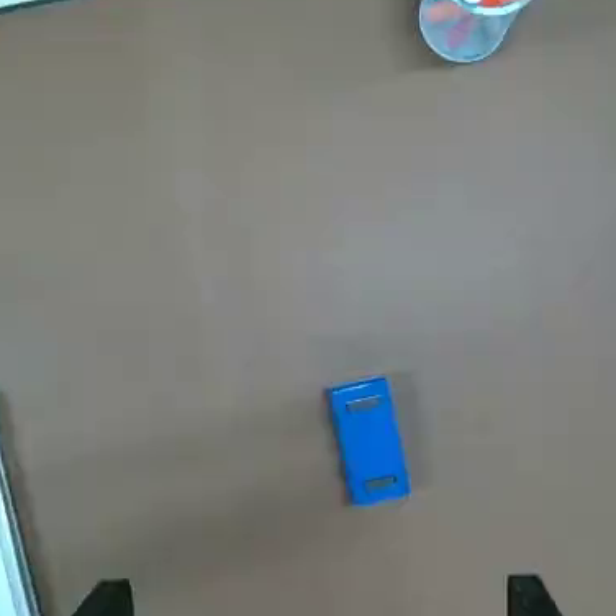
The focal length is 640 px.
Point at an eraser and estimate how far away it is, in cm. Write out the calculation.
Position in the image: (369, 441)
Opposite edges: (357, 381), (381, 503)
Apparent span = √((381 - 357)² + (503 - 381)²) = 124 px
Actual span ≈ 11.1 cm
Distance = focal length · actual span / apparent span = 640 · 11.1 / 124 = 57.3 cm
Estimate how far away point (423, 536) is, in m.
0.59
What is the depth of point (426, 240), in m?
0.58
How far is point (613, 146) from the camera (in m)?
0.58
